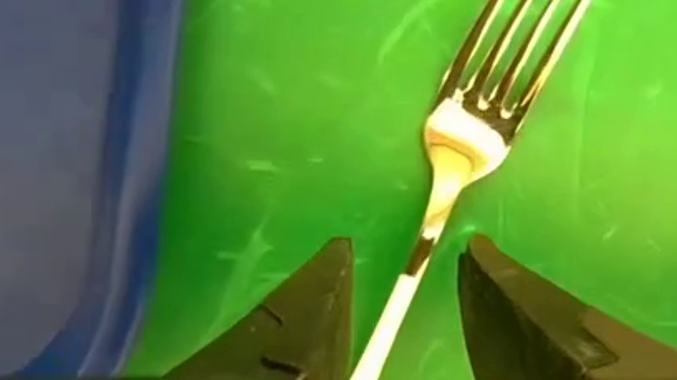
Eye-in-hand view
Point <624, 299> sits 15.0 cm from the camera.
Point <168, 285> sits 15.6 cm from the camera.
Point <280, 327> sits 6.8 cm from the camera.
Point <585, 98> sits 14.9 cm from the camera.
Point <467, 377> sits 15.1 cm from the camera.
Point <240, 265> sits 15.5 cm from the camera.
